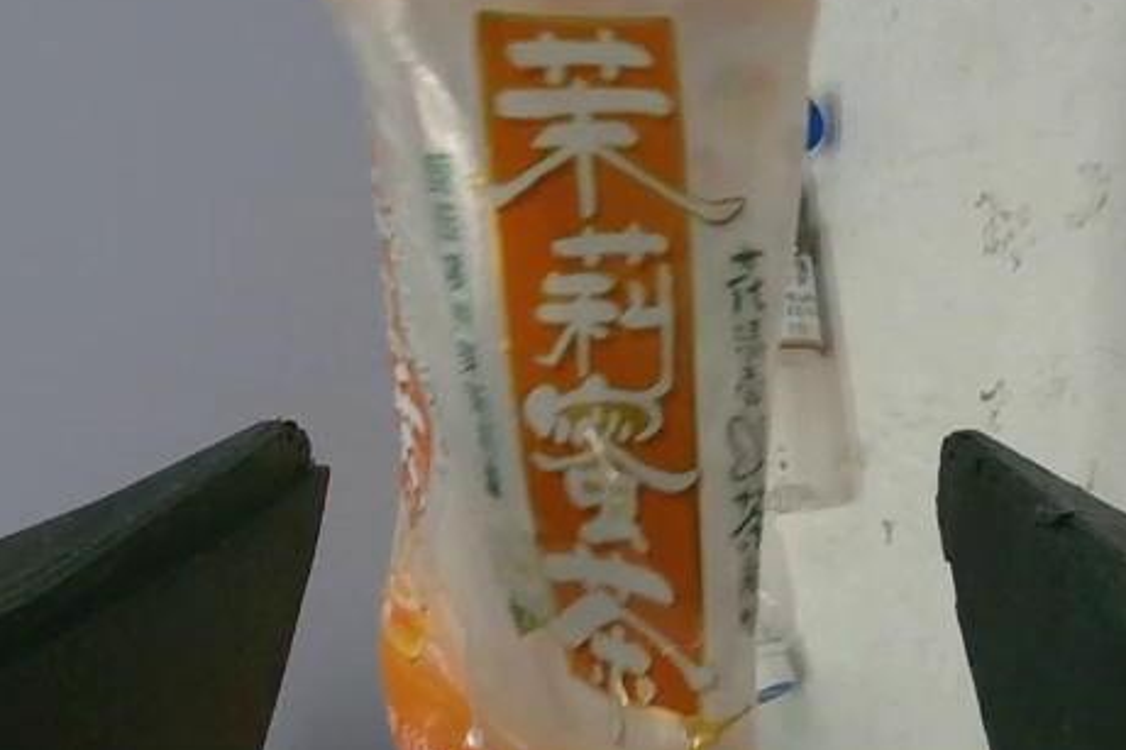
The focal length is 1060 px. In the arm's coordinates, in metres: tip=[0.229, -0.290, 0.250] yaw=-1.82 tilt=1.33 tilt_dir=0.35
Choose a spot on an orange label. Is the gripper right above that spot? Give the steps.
Orange label: at (597, 216)
Spot straight below the gripper: (622, 448)
Gap right in the picture ~ 0.036 m (measured parallel to the ground, though from here the point appears left of the landing spot)
Gap up in the picture ~ 0.027 m
Picture right, in the arm's axes = (cos(yaw), sin(yaw)) = (cos(-1.82), sin(-1.82)) = (-0.247, -0.969)
Picture up, in the arm's axes = (-sin(yaw), cos(yaw)) = (0.969, -0.247)
Move = gap right * picture right + gap up * picture up = 0.036 * (-0.247, -0.969) + 0.027 * (0.969, -0.247) = (0.017, -0.042) m
Goal = tip + move = (0.229, -0.290) + (0.017, -0.042) = (0.246, -0.332) m
Length of the move = sqrt(0.017**2 + (-0.042)**2) = 0.045 m
Lined up (within 0.02 m)? 0.045 >= 0.02, so no
